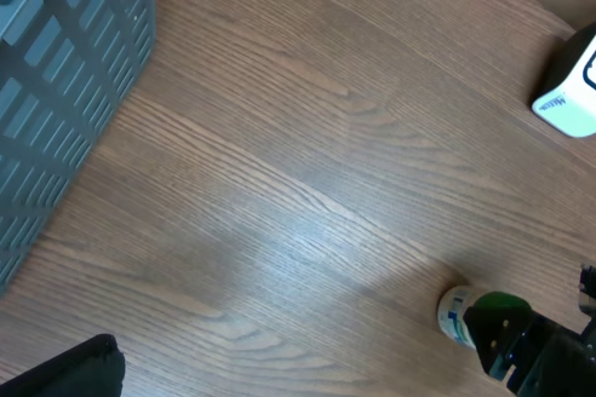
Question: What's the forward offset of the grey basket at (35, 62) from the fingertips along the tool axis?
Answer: 5.3 inches.

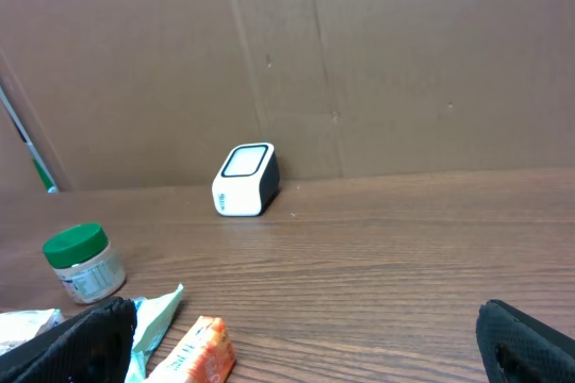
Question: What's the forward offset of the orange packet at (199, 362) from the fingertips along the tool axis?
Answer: 4.6 inches.

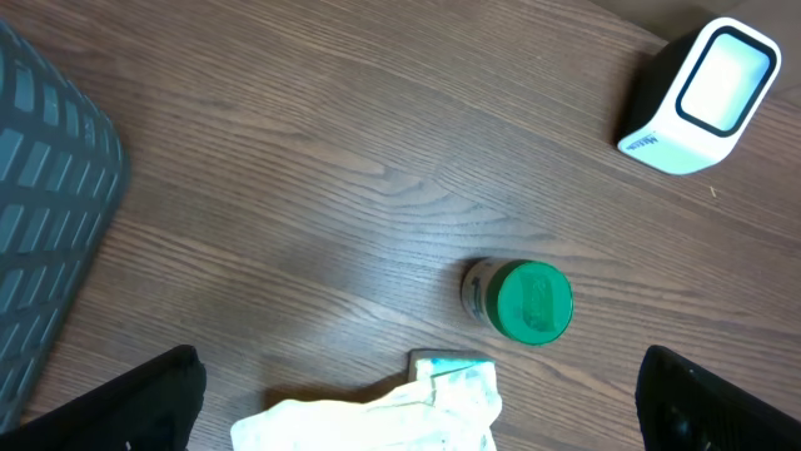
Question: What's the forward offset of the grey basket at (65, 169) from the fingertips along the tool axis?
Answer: 5.9 inches.

